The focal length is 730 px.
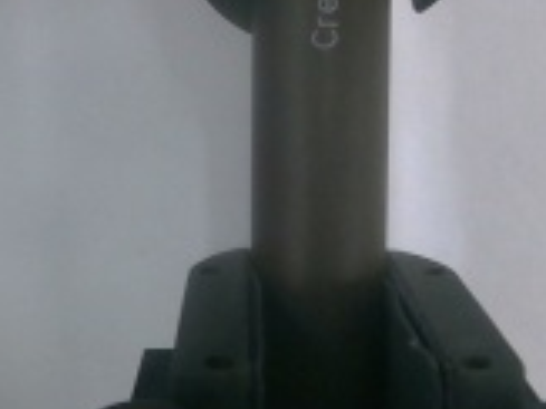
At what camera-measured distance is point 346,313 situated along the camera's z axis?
85mm

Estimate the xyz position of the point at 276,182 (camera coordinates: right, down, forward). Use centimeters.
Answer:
(0.0, -0.2, 8.4)

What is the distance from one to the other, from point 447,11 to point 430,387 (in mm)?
113

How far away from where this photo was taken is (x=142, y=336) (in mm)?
164

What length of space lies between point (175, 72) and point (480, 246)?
78 mm

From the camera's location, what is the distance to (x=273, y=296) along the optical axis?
0.284 ft

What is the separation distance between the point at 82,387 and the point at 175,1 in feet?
0.299

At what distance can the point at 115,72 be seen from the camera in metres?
0.170

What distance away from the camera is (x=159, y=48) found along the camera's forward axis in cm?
17.0

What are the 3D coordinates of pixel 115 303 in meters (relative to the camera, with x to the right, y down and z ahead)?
(-0.036, 0.023, 0.165)

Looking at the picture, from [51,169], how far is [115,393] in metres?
0.054

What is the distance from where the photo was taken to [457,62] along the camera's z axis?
0.163 meters

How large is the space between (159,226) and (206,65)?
3.8 centimetres

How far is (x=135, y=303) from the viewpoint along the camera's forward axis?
0.165m

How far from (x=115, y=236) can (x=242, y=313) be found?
9.2 centimetres

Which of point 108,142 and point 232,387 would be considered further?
point 108,142

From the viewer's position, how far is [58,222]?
16.8 centimetres

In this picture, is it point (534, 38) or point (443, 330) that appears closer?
point (443, 330)

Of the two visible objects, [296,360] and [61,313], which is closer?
[296,360]

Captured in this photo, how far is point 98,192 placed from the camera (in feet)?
0.551

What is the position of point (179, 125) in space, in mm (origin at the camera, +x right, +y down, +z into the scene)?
(-22, -18, 168)
